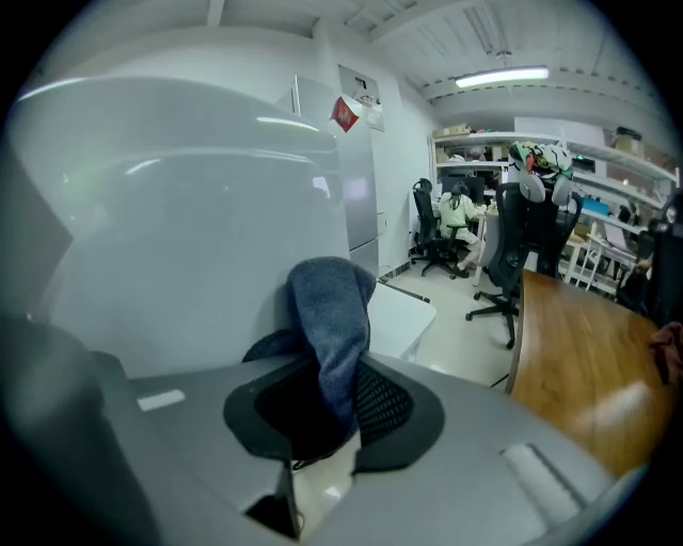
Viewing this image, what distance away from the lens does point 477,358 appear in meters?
0.814

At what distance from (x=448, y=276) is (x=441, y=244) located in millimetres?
419

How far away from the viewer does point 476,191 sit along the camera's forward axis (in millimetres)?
1631

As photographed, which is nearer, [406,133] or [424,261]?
[406,133]

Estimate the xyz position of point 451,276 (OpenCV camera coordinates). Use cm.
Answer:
(132.7, 7.0, 170.1)

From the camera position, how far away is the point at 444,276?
176.4cm

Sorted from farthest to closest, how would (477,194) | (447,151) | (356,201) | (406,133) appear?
(447,151) → (477,194) → (406,133) → (356,201)

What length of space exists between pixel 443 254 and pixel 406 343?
2.131 m

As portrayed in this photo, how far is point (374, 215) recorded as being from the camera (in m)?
0.972

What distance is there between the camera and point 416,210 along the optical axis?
6.683 feet

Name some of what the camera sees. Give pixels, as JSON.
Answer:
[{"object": "blue cloth", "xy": [333, 315]}]

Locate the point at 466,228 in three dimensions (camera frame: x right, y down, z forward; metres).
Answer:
(1.424, -0.477, 1.516)

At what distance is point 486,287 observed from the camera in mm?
1433

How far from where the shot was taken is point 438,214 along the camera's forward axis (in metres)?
1.925

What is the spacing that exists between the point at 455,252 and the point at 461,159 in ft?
5.025

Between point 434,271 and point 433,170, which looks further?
point 433,170

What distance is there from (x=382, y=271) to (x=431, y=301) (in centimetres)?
58.0

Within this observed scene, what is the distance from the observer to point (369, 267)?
3.420ft
